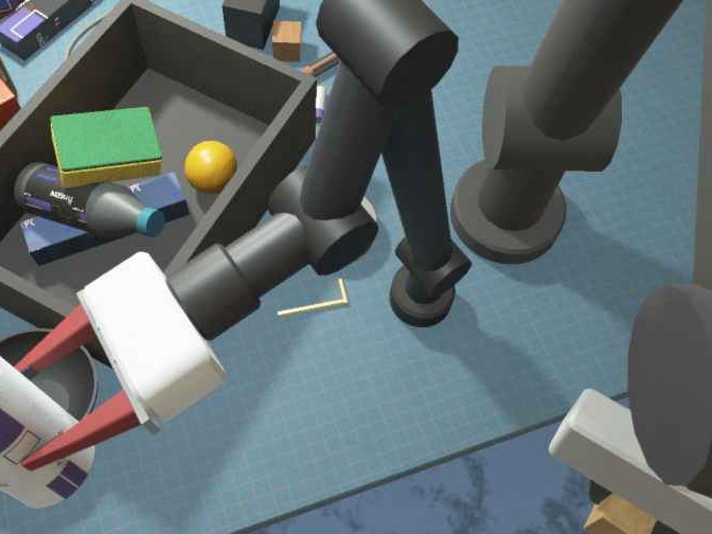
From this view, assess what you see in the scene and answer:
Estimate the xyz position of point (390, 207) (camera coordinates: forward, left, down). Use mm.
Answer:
(993, -43, -74)

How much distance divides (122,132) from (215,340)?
0.249 m

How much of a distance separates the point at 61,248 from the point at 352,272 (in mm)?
334

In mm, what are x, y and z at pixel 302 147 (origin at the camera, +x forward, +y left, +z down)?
(997, 67, -149)

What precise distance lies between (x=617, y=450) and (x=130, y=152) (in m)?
0.583

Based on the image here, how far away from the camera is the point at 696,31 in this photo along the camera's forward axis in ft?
3.789

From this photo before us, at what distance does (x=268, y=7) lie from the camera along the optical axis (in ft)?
3.487

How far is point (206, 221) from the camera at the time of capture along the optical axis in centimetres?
83.2

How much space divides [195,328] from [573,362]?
0.525 m

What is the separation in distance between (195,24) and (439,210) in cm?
45.0

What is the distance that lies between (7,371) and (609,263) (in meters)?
0.713

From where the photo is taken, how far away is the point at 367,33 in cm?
42.9

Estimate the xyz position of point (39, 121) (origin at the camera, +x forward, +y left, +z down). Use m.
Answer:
(0.900, 0.356, -0.164)

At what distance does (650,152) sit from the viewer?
3.458ft

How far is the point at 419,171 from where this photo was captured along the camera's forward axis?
0.581m

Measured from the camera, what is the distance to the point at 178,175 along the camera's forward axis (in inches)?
39.05

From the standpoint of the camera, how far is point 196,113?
3.395ft

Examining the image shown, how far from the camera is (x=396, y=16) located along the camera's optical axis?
424 millimetres
